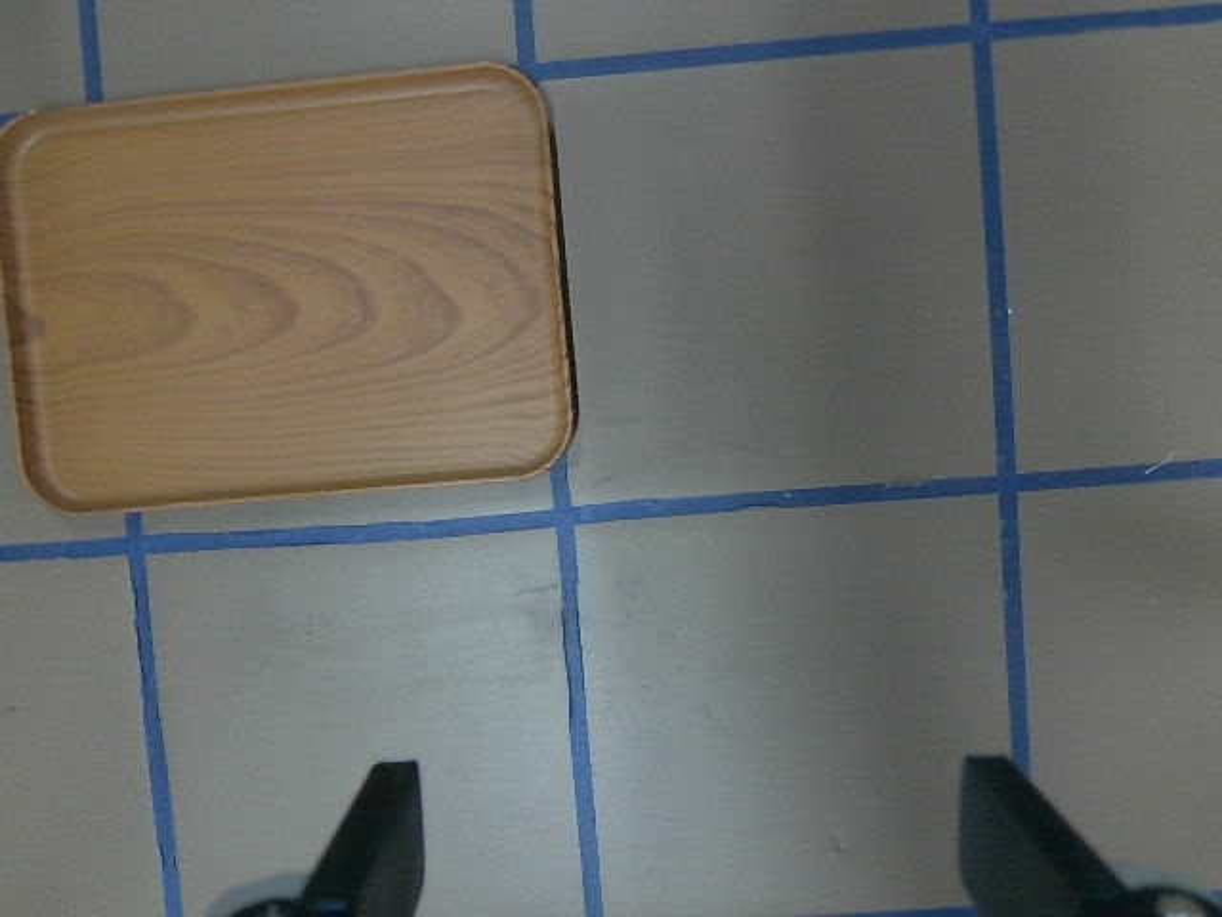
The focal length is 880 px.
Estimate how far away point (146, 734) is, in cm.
50.7
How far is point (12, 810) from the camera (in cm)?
51.2
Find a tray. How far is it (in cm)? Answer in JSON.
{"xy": [277, 291], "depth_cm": 48.8}
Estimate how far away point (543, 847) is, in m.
0.501
